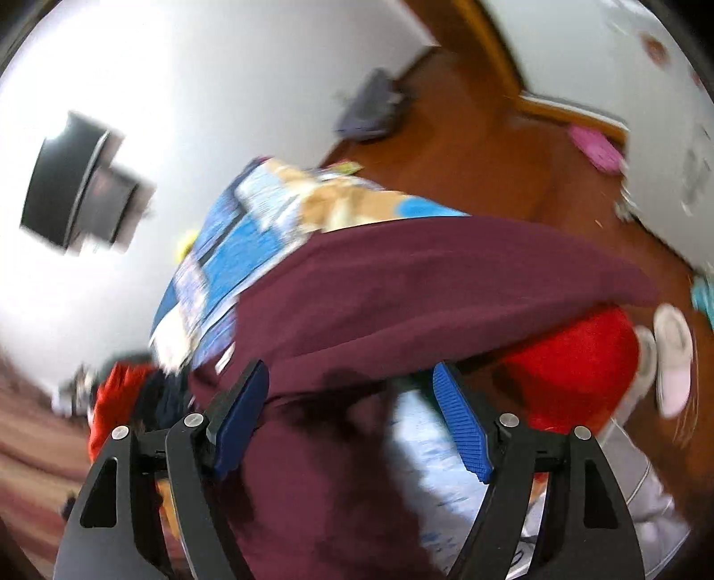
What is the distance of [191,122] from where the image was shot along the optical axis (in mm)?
1068

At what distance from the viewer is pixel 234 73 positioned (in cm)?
102.0

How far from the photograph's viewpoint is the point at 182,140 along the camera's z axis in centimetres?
110.0

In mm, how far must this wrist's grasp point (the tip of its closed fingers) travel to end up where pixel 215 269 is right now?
639

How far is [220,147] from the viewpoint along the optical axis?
4.045 ft

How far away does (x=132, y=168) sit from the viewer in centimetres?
102.1

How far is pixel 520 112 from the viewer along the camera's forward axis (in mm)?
782

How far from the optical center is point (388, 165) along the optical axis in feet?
3.954

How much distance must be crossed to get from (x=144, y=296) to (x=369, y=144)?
1656 millimetres

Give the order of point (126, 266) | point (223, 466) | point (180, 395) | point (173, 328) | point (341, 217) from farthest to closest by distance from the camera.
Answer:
point (126, 266) → point (173, 328) → point (180, 395) → point (341, 217) → point (223, 466)

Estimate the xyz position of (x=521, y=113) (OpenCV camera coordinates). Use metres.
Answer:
(0.712, -0.749, 0.779)

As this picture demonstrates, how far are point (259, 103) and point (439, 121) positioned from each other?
37.93 inches

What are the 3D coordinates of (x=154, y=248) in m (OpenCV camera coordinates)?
(-1.145, -0.276, 1.318)

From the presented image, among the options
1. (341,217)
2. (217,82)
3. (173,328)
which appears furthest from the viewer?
(217,82)

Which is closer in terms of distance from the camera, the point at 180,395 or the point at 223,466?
the point at 223,466

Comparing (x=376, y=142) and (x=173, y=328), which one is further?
(x=376, y=142)

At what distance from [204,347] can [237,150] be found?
4.174 ft

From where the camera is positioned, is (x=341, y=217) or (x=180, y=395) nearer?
(x=341, y=217)

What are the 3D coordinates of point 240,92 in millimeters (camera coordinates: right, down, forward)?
(-583, -1098, 1106)

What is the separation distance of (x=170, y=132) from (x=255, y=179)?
0.921 meters

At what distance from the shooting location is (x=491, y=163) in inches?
32.60

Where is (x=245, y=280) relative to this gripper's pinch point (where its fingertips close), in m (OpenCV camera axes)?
(-0.195, -0.065, 0.362)

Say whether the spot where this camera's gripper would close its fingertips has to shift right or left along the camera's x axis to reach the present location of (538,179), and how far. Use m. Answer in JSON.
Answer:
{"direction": "right", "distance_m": 0.620}

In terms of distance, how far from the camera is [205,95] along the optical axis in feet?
3.355

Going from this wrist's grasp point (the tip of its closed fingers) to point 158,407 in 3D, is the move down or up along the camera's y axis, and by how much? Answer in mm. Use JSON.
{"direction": "down", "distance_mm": 210}

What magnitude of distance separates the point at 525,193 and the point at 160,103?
67.04 inches

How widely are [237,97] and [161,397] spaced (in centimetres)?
145.4
